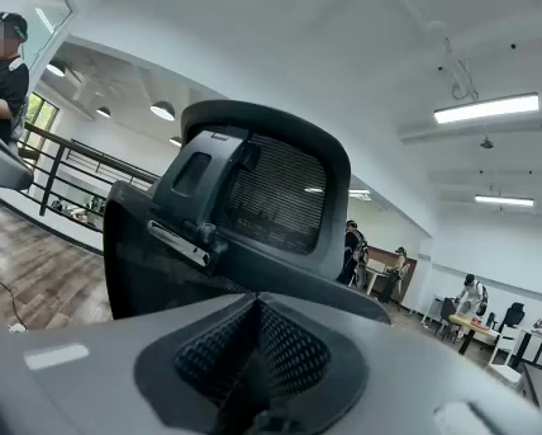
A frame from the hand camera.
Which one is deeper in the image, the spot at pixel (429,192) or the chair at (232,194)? The spot at pixel (429,192).
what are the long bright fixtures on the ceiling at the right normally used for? they're used to light up the room.
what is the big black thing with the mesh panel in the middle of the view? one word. chair
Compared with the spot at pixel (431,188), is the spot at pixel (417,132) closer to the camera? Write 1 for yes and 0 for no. 1
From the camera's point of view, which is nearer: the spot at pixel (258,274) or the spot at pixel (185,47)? The spot at pixel (258,274).
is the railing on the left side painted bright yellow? no, it's dark, pretty much black
